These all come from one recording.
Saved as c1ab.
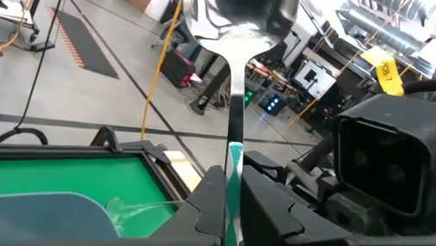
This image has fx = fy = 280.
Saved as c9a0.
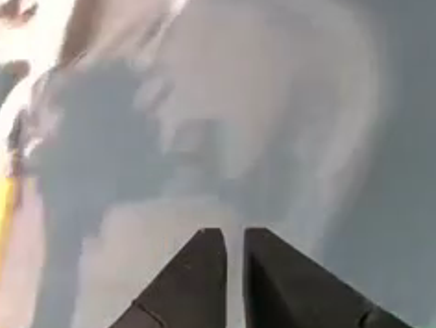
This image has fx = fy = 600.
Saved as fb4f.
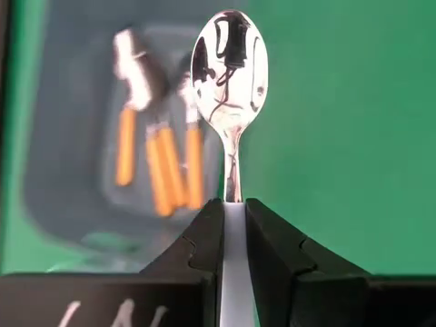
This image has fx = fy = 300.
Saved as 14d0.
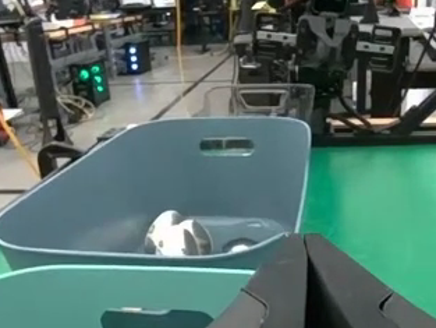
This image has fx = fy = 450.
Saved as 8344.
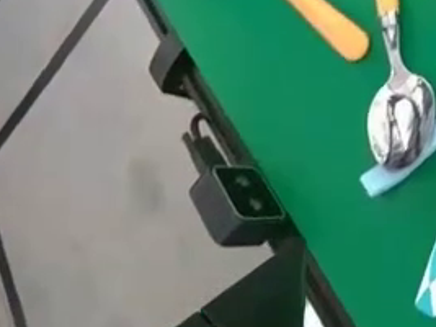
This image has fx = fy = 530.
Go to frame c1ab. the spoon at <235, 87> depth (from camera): 106 millimetres.
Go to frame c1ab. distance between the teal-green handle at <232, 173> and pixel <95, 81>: 2842 millimetres.
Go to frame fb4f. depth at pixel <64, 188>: 319 millimetres.
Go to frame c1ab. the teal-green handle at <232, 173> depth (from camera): 96 millimetres.
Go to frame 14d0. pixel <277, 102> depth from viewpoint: 707 millimetres.
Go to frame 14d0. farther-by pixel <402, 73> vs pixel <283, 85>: 420 millimetres.
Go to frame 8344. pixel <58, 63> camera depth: 2149 millimetres.
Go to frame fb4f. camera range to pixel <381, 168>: 314 millimetres.
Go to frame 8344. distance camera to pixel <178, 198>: 1610 millimetres.
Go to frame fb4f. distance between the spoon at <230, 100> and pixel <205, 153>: 239 millimetres.
